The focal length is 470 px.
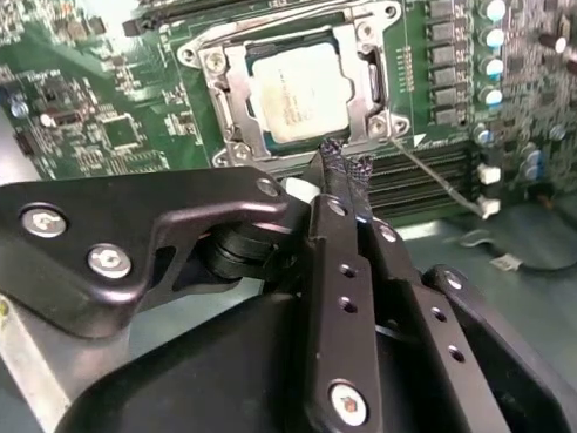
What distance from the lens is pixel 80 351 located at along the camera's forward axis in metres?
0.069

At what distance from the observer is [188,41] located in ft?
0.688

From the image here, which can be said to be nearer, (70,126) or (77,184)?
(77,184)

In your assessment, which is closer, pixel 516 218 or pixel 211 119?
pixel 211 119

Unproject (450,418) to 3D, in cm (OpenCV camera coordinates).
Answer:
(2.4, 3.0, 6.9)

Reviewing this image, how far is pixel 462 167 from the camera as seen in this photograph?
9.67 inches

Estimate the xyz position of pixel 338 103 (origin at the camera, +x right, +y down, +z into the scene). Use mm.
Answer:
(24, -54, 220)

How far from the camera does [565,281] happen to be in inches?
8.42

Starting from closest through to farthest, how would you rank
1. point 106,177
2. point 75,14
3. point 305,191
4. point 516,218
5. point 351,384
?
1. point 351,384
2. point 106,177
3. point 305,191
4. point 75,14
5. point 516,218

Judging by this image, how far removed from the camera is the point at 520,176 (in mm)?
254

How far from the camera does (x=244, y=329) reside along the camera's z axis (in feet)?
0.252

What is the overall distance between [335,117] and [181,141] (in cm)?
7.9

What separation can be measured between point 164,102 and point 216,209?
0.147 meters

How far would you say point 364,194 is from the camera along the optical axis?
0.143 metres

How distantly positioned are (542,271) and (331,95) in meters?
0.131

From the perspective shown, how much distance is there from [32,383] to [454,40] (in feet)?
0.690

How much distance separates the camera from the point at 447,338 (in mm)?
85

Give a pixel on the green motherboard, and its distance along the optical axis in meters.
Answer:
(63, 105), 0.225 meters
